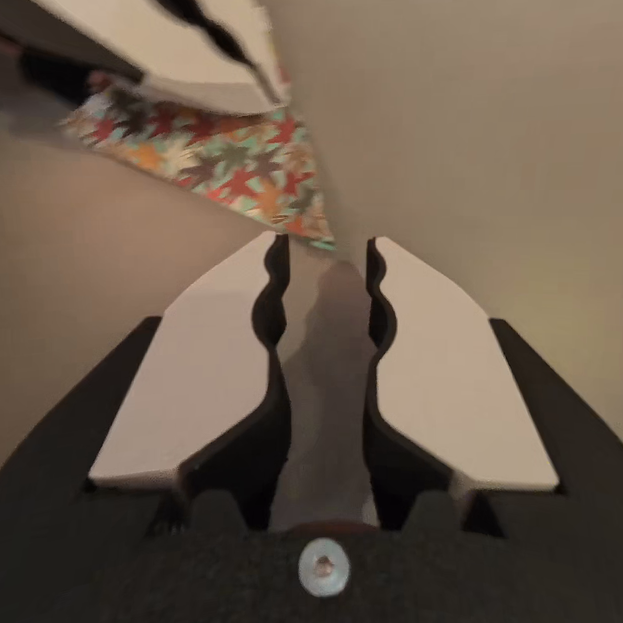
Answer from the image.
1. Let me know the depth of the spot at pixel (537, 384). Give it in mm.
Around 77 millimeters.
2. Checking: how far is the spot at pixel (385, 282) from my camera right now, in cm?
10.3 centimeters, roughly.
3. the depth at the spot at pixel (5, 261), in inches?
Roughly 7.8 inches.
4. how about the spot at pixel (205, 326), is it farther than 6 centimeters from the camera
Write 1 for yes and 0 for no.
1
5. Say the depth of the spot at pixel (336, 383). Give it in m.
Roughly 0.169 meters from the viewpoint.
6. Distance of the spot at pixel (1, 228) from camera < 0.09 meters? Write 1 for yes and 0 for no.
0
